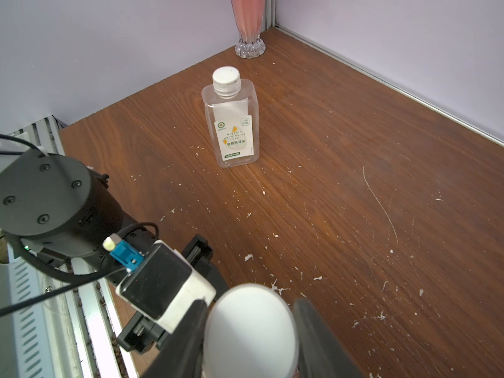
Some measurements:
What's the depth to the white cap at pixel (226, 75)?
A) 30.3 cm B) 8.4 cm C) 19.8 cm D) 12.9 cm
A) 30.3 cm
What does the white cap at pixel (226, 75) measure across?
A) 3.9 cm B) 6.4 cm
A) 3.9 cm
